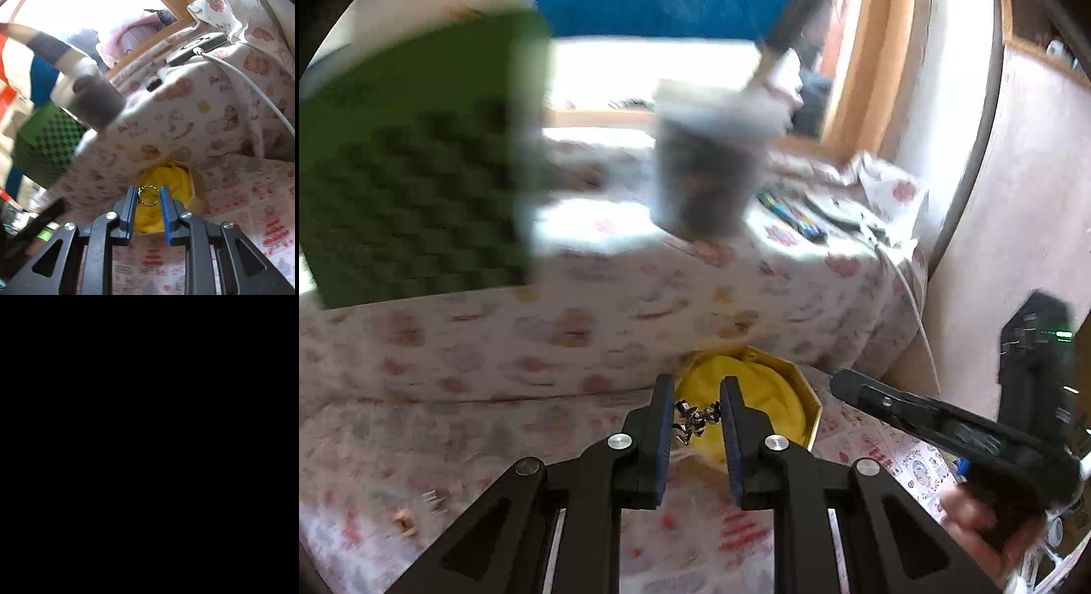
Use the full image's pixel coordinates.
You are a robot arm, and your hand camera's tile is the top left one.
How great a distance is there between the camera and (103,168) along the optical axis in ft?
0.825

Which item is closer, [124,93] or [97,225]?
[97,225]

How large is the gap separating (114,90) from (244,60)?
0.617 ft

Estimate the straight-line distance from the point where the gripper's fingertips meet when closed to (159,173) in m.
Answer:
0.104

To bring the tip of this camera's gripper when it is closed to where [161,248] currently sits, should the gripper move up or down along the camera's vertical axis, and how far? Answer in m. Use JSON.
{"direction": "down", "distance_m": 0.106}

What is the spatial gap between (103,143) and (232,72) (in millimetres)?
196

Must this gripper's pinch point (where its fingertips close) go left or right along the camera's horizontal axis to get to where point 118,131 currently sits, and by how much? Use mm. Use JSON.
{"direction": "left", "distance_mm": 41}

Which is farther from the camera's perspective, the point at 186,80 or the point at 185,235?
the point at 186,80

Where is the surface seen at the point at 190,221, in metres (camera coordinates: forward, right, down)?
(0.071, 0.025, 0.044)

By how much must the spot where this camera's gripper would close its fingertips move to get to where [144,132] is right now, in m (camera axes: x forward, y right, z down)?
(0.055, -0.006, -0.061)

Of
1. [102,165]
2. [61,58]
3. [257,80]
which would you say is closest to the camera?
[257,80]

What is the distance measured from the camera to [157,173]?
233mm

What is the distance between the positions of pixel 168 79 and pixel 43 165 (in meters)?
0.275

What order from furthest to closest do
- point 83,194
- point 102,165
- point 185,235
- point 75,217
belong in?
1. point 75,217
2. point 83,194
3. point 102,165
4. point 185,235

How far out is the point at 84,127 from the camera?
32.5 centimetres

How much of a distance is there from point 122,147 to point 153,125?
63 millimetres

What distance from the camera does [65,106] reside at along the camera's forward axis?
0.190m

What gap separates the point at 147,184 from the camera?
9.35 inches

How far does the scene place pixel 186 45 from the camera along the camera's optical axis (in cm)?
16.7

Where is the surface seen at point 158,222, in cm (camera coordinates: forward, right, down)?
(17.2, 1.5, 10.3)

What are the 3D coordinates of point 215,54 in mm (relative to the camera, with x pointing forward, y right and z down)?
(112, 73, -102)

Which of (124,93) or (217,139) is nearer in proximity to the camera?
(217,139)

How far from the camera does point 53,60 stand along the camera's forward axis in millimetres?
137

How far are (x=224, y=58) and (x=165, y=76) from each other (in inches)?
3.04

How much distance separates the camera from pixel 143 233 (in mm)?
162

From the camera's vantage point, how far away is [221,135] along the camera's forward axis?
0.591 ft

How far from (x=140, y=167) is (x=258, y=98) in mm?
218
